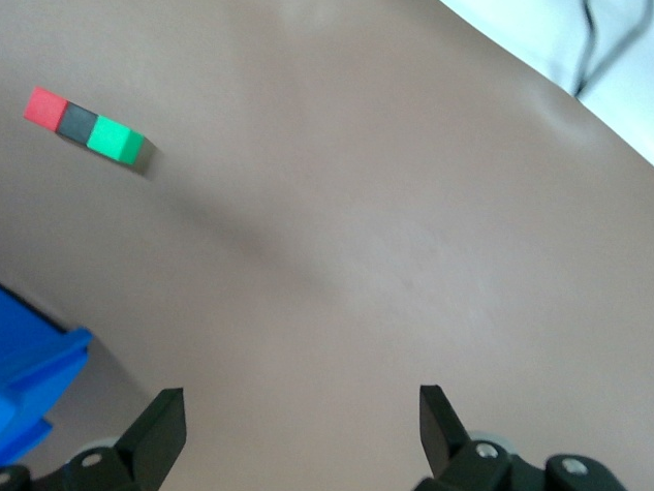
[request] Does the red cube @ x=43, y=106 sit beyond the 0.2 m mark from the camera?
[reply] Yes.
[request] Camera-to-point x=539, y=193 range?
[reply] 0.461 m.
[request] Depth to the blue bin @ x=28, y=387, please.
[reply] 0.343 m.
[request] is point x=457, y=236 behind point x=17, y=348 depth-wise
[reply] Yes.
[request] Please tell me whether point x=231, y=89 or point x=523, y=464 is farther from the camera.
[reply] Point x=231, y=89.
